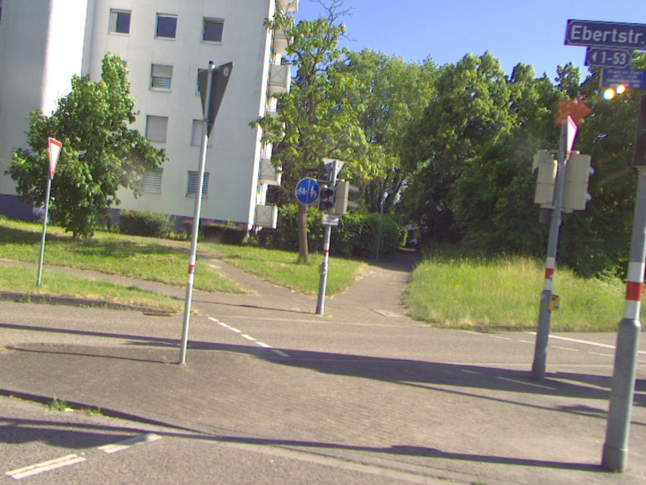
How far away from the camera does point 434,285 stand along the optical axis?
64.7ft

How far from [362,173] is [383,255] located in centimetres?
1515

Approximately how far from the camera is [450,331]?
14226mm

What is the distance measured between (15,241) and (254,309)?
1136cm

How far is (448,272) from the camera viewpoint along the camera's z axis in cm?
2451

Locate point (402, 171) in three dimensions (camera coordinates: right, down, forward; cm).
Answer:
(788, -674, 6130)

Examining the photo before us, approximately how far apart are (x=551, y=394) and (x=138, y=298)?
795 centimetres

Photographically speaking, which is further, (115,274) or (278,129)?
(278,129)

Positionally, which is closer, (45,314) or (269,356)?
(269,356)

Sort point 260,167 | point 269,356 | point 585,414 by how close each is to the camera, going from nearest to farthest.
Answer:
point 585,414
point 269,356
point 260,167

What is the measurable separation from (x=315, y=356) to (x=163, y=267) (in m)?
11.3

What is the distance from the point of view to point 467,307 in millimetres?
17255

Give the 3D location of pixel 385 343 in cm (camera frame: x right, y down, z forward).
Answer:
(109, 172, 1074)

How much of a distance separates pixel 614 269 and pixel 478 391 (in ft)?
86.9

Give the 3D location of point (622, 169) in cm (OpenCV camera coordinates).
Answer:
(1432, -335, 3029)

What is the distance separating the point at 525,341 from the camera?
44.8 feet

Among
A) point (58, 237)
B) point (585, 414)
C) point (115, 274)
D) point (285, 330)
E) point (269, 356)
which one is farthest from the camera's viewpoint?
point (58, 237)

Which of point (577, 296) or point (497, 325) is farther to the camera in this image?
point (577, 296)

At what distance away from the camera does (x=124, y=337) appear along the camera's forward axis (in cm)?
821

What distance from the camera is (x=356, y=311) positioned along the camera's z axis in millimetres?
15609

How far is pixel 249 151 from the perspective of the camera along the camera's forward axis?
33726 millimetres

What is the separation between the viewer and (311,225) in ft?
93.0

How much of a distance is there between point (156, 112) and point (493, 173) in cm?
1854
